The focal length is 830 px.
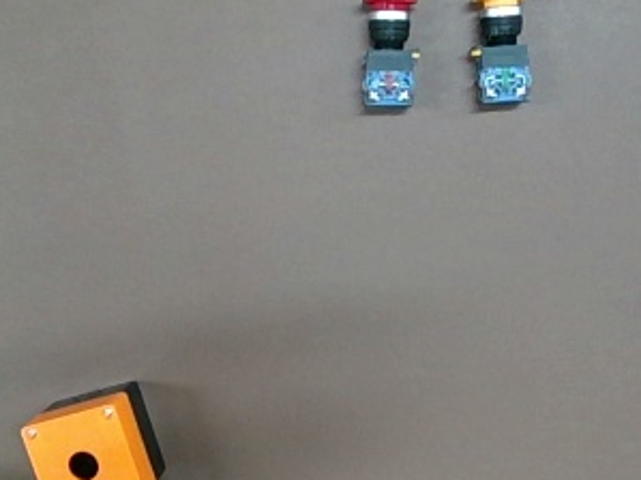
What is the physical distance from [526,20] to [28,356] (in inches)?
17.78

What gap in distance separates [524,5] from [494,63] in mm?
57

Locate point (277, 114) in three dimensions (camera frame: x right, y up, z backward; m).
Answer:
(-0.031, 0.091, -0.617)

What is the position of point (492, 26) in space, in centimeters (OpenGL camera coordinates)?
(11.9, 14.7, -57.9)

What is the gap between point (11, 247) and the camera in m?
0.639

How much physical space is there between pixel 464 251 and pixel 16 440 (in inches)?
14.97

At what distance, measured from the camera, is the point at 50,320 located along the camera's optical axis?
64.4cm

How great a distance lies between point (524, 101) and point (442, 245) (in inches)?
4.73

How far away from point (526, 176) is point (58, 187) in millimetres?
349

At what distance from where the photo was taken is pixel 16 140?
63.0cm

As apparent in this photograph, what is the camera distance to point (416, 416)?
637 mm

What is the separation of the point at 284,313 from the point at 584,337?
230 millimetres

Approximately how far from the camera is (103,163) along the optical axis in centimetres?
62.9

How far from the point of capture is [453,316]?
0.627 meters

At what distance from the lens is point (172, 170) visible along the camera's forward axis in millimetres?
626

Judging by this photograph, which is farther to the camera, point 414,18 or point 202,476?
point 202,476

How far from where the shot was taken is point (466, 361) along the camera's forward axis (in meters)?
0.630

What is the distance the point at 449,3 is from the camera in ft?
1.972

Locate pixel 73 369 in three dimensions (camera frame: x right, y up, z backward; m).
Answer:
(-0.191, -0.101, -0.647)
